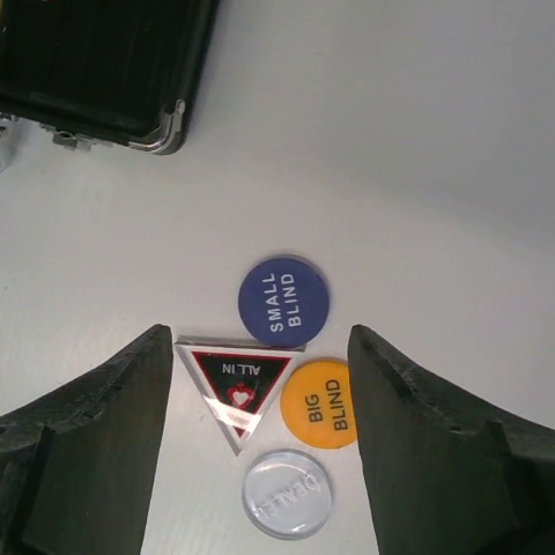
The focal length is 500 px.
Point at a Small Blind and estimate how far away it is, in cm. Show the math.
Pixel: (283, 301)
Edges: (238, 301), (330, 301)
Span in pixels = 330 - 238 = 92 px
Actual span ~ 4.8 cm
Distance from the camera = focal length * actual span / span in pixels = 500 * 4.8 / 92 = 26.1 cm
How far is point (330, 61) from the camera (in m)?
0.244
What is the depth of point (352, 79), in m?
0.243
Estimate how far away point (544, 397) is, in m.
0.247
